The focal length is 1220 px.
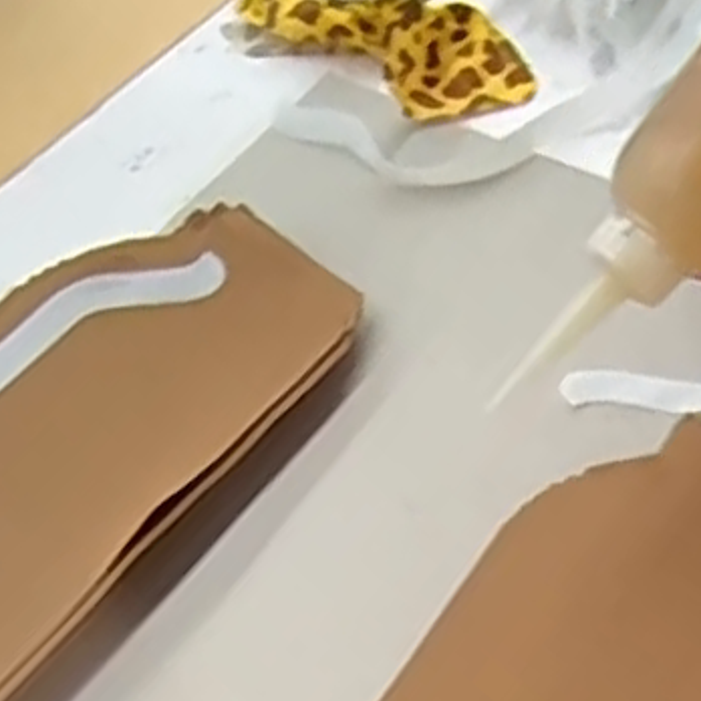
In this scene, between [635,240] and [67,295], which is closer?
[635,240]

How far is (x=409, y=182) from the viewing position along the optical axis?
0.556 meters

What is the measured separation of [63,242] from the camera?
0.552 meters

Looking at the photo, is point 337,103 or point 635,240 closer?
point 635,240

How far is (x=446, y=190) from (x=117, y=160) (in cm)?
16.1

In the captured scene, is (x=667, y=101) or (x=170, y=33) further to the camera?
(x=170, y=33)

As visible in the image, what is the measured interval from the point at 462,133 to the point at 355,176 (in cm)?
5.9

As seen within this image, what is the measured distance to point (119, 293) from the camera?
0.476 meters

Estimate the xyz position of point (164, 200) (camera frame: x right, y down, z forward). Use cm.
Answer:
(-8.7, -7.0, 57.3)

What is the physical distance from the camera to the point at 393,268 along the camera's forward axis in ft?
1.702

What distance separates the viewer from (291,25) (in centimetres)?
62.4

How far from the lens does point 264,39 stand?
2.075 ft

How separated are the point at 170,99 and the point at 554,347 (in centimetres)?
31.0

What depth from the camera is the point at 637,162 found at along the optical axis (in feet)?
1.200

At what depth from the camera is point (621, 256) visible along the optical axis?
0.366 m

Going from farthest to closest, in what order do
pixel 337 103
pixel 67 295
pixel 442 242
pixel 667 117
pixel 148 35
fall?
pixel 148 35 > pixel 337 103 > pixel 442 242 > pixel 67 295 > pixel 667 117

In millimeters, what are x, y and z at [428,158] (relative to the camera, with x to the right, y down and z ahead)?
(36, -90, 568)

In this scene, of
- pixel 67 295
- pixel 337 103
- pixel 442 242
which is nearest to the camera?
pixel 67 295

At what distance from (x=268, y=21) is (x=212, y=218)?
173mm

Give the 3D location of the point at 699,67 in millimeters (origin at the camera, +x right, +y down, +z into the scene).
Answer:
(104, -85, 361)

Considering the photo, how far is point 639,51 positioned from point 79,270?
284 mm

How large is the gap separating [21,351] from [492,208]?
214 mm

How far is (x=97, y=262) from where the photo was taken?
1.601 feet
